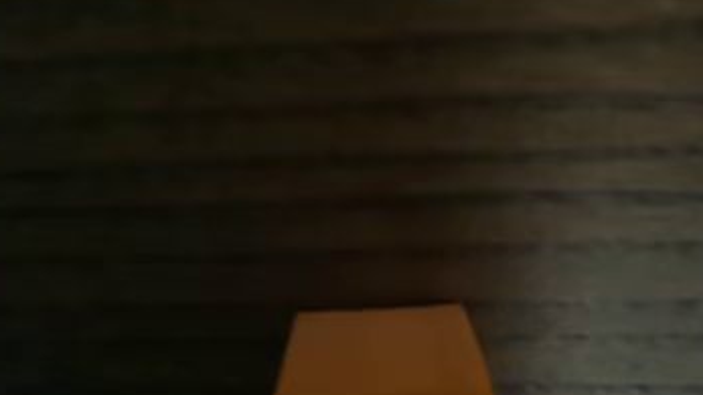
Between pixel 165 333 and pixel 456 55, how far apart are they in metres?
0.06

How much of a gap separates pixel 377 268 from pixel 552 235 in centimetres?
2.7

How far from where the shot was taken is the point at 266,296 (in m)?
0.10

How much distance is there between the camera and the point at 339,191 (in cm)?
9.5

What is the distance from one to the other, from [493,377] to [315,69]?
0.05 meters

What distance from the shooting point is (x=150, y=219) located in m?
0.10

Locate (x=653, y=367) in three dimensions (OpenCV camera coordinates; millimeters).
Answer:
(48, 27, 101)

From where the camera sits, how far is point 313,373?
0.08 meters

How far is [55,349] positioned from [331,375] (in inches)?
1.89

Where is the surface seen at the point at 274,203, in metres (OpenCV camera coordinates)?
(-0.011, 0.001, 0.096)

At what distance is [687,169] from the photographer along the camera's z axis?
94 millimetres

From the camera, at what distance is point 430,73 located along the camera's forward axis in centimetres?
9.1

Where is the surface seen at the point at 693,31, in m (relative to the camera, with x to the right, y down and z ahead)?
(0.048, -0.023, 0.089)

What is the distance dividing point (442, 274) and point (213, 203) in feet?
0.12

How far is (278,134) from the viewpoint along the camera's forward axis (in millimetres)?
94

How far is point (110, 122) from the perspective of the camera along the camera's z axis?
94 mm

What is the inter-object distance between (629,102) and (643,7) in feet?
0.04

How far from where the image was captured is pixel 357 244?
9.7 centimetres
